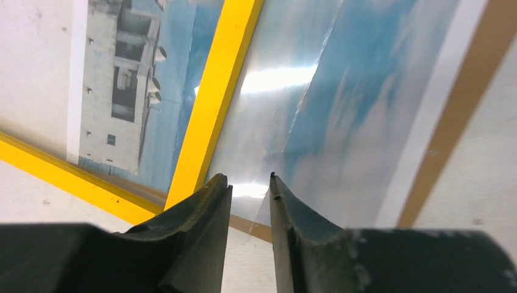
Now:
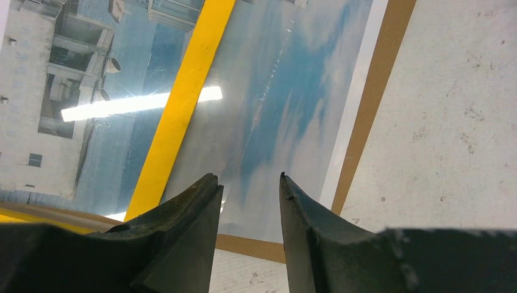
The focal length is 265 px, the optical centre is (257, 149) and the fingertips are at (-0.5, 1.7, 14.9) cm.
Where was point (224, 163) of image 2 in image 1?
[265, 151]
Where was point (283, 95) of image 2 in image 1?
[335, 75]
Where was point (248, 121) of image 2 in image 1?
[291, 106]
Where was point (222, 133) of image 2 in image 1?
[263, 118]
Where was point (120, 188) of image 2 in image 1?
[171, 168]
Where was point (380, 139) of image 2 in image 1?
[485, 133]
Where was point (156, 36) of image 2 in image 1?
[196, 20]
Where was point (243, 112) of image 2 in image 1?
[285, 96]
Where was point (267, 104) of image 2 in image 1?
[314, 86]
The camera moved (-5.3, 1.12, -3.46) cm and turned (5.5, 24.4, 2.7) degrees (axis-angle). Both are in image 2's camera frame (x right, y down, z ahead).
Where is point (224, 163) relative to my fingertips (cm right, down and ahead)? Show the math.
In image 1: (265, 151)
Lens distortion: small
With the camera's turn undone = (265, 151) rotated by (-5.5, -24.4, -2.7) degrees = (147, 181)
Disparity in x = 147 - 224 = -77 px
Pixels from centre = 147 - 257 = -110 px
Depth = (focal length × move right - pixels from centre × move ahead) / disparity = (265 × (-5.3) - (-110) × (-3.46)) / (-77) = (-1404.5 - 380.6) / (-77) = -1785.1 / (-77) = 23.2 cm
Right of the camera = (x - centre x) × depth / focal length = (224 - 257) × 23.2 / 265 = -2.9 cm
Down from the camera = (y - centre y) × depth / focal length = (163 - 149) × 23.2 / 265 = 1.2 cm
Offset = (right, down, depth) - fingertips = (-2.9, 1.2, 23.2) - (-0.5, 1.7, 14.9) = (-2.4, -0.5, 8.3) cm
Between the fingers? no
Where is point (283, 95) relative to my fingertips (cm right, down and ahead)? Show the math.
In image 1: (335, 75)
Lens distortion: small
With the camera's turn undone = (335, 75) rotated by (-5.5, -24.4, -2.7) degrees = (217, 103)
Disparity in x = 217 - 283 = -66 px
Pixels from centre = 217 - 257 = -40 px
Depth = (focal length × move right - pixels from centre × move ahead) / disparity = (265 × (-5.3) - (-40) × (-3.46)) / (-66) = (-1404.5 - 138.4) / (-66) = -1542.9 / (-66) = 23.4 cm
Right of the camera = (x - centre x) × depth / focal length = (283 - 257) × 23.4 / 265 = 2.3 cm
Down from the camera = (y - centre y) × depth / focal length = (95 - 149) × 23.4 / 265 = -4.8 cm
Offset = (right, down, depth) - fingertips = (2.3, -4.8, 23.4) - (-0.5, 1.7, 14.9) = (2.8, -6.5, 8.5) cm
Between the fingers? no
